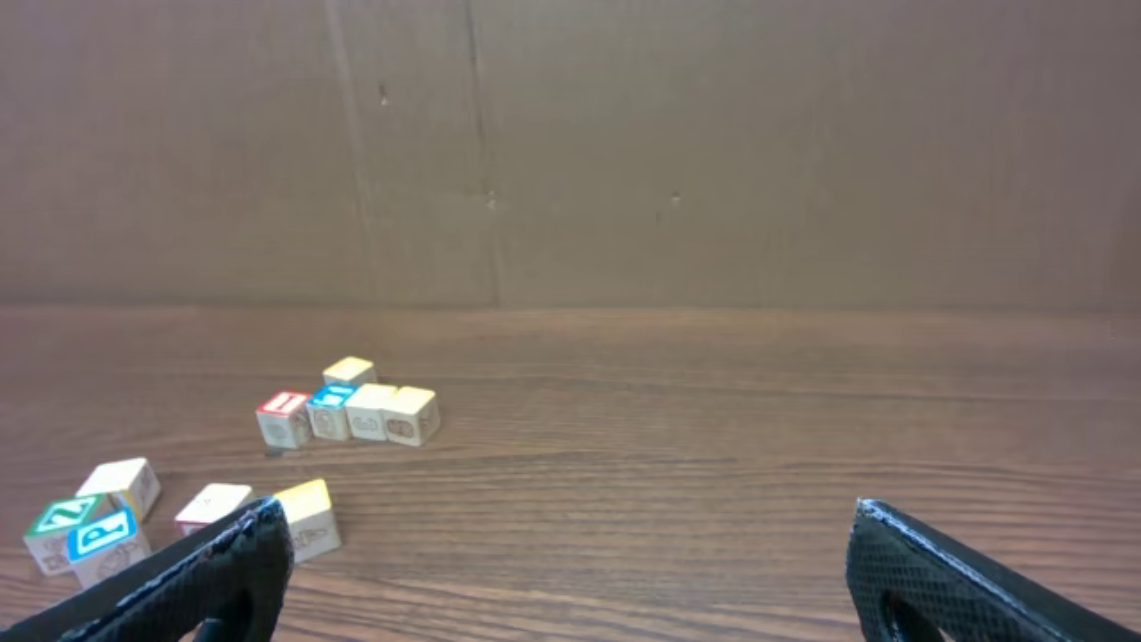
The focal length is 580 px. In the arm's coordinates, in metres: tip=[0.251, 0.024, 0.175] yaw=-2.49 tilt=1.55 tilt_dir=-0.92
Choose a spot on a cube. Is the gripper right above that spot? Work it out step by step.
Cube: at (77, 510)
Spot straight below the gripper: below the image
Error right in the image ~ -0.299 m
Error up in the image ~ 0.187 m
Image right, in the arm's axes = (cos(yaw), sin(yaw)) = (cos(-2.49), sin(-2.49)) = (-0.795, -0.606)
Image up, in the arm's axes = (-sin(yaw), cos(yaw)) = (0.606, -0.795)
Move = error right * image right + error up * image up = -0.299 * (-0.795, -0.606) + 0.187 * (0.606, -0.795) = (0.351, 0.033) m
New position = tip + move = (0.251, 0.024) + (0.351, 0.033) = (0.602, 0.057) m
Distance to move = sqrt(0.351**2 + 0.033**2) = 0.353 m
Lined up (within 0.02 m)? 0.353 >= 0.02, so no
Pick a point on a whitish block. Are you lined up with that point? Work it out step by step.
Whitish block: at (307, 502)
Spot straight below the gripper: below the image
Error right in the image ~ -0.160 m
Error up in the image ~ 0.186 m
Image right, in the arm's axes = (cos(yaw), sin(yaw)) = (cos(-2.49), sin(-2.49)) = (-0.795, -0.606)
Image up, in the arm's axes = (-sin(yaw), cos(yaw)) = (0.606, -0.795)
Move = error right * image right + error up * image up = -0.160 * (-0.795, -0.606) + 0.186 * (0.606, -0.795) = (0.240, -0.051) m
New position = tip + move = (0.251, 0.024) + (0.240, -0.051) = (0.491, -0.027) m
Distance to move = sqrt(0.240**2 + (-0.051)**2) = 0.245 m
Lined up (within 0.02 m)? 0.245 >= 0.02, so no
